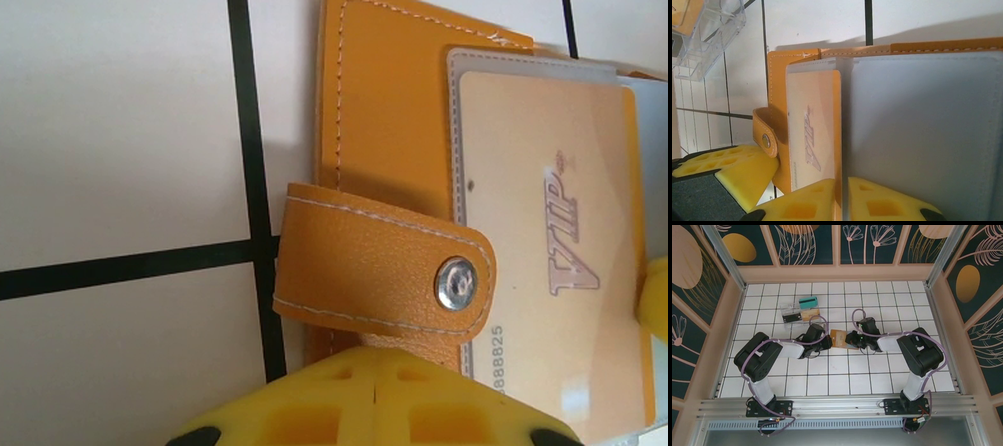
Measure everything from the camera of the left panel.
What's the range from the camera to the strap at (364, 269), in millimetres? About 79 mm from the camera.
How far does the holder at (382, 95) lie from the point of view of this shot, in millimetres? Close to 100 mm.
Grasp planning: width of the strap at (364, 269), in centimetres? Looks like 2.0 cm.
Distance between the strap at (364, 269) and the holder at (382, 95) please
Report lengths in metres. Estimated: 0.038 m.
